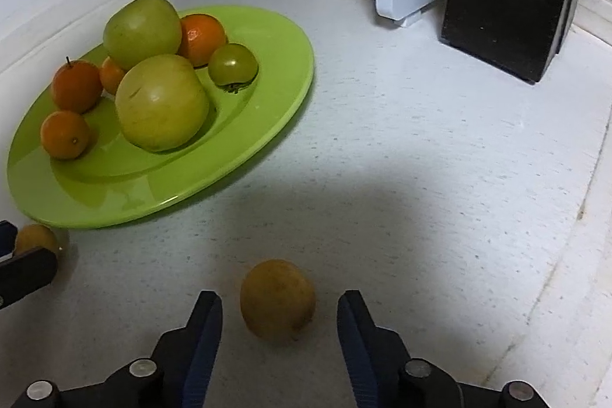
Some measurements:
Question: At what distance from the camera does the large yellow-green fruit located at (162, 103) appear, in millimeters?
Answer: Close to 160 mm.

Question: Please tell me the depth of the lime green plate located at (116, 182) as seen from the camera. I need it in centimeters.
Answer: 17.8 cm from the camera.

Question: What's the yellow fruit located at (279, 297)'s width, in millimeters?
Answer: My estimate is 26 mm.

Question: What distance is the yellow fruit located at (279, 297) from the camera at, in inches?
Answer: It's 4.6 in away.

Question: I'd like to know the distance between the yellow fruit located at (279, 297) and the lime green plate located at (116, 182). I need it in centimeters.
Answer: The distance is about 11.5 cm.

